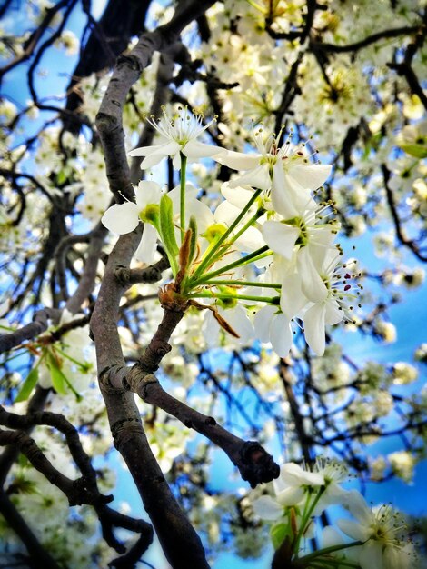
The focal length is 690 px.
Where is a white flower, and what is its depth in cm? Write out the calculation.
Location: (278, 173)
Opposite edges: (223, 152), (316, 188)
Span in the image = √((316 - 223)² + (188 - 152)²) = 100 px
True span ≈ 2.4 cm
Depth = focal length · true span / span in the image = 690 · 2.4 / 100 = 16.6 cm
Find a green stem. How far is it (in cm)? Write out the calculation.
Location: (183, 194)
Opposite edges: (182, 242), (183, 154)
Span in the image = √((183 - 182)² + (242 - 154)²) = 88 px
True span ≈ 2.3 cm
Depth = focal length · true span / span in the image = 690 · 2.3 / 88 = 18.0 cm
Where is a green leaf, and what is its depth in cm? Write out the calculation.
Location: (168, 224)
Opposite edges: (163, 194), (173, 255)
Span in the image = √((173 - 163)² + (255 - 194)²) = 62 px
True span ≈ 1.5 cm
Depth = focal length · true span / span in the image = 690 · 1.5 / 62 = 16.7 cm
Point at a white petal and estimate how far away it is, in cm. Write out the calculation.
Location: (310, 277)
Opposite edges: (301, 248), (319, 302)
Span in the image = √((319 - 301)² + (302 - 248)²) = 57 px
True span ≈ 1.3 cm
Depth = focal length · true span / span in the image = 690 · 1.3 / 57 = 15.7 cm
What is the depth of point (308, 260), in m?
0.16
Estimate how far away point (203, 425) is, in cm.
12.9
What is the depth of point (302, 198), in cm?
16.3
